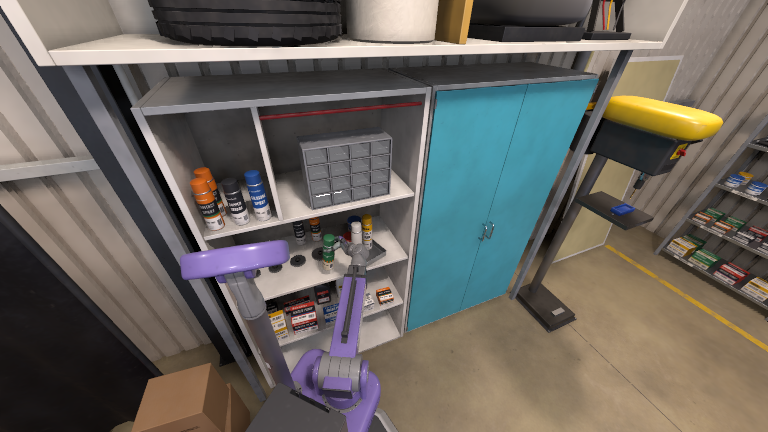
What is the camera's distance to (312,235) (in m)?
1.78

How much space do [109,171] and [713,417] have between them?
370.5 cm

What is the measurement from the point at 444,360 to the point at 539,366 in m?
0.71

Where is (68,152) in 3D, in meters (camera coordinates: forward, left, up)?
(1.217, 1.388, 0.279)

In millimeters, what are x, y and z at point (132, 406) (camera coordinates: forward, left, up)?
(1573, 1430, -1083)

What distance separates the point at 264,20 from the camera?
2.260ft

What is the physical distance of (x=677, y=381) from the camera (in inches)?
79.10

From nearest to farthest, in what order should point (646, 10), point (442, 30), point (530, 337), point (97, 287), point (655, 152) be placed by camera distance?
point (442, 30) < point (646, 10) < point (655, 152) < point (97, 287) < point (530, 337)

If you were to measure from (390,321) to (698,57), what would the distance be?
3.73m

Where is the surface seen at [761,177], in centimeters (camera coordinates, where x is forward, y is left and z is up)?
(256.7, -350.4, 35.7)

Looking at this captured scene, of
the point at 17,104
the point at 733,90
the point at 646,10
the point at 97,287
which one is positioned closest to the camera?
the point at 17,104

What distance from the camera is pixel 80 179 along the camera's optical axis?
127.6cm

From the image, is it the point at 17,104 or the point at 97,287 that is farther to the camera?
the point at 97,287

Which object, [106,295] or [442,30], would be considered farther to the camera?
[106,295]

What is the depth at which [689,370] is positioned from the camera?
207.4 centimetres

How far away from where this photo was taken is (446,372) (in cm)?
202.4

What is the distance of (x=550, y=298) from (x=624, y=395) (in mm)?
785

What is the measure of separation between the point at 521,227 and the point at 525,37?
1304 millimetres

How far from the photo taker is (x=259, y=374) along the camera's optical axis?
1985 mm

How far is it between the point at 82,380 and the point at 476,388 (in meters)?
2.23

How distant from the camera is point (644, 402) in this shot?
189.4cm

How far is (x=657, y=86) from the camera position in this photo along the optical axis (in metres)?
2.33
